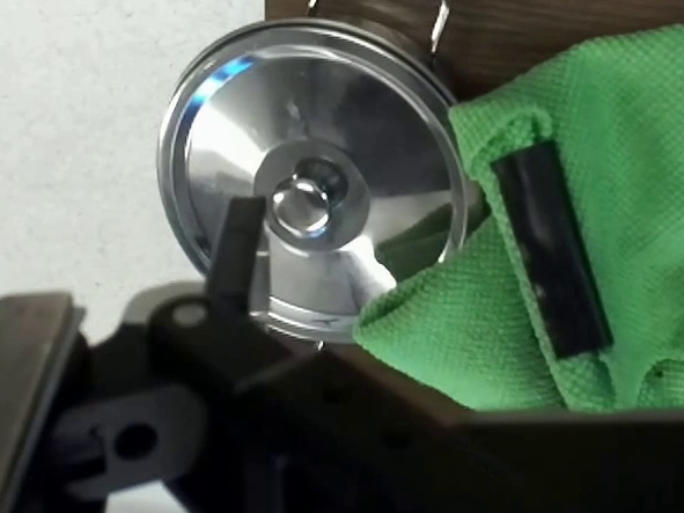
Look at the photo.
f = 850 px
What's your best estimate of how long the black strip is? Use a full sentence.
Measured end to end, the black strip is approximately 5.5cm.
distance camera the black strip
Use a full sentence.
From where the picture was taken, the black strip is about 21.3cm away.
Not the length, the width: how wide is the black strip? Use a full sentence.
The physical width of the black strip comes out to 1.6cm.
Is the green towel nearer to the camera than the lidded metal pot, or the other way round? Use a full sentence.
Between the lidded metal pot and the green towel, the one more in the foreground is the green towel.
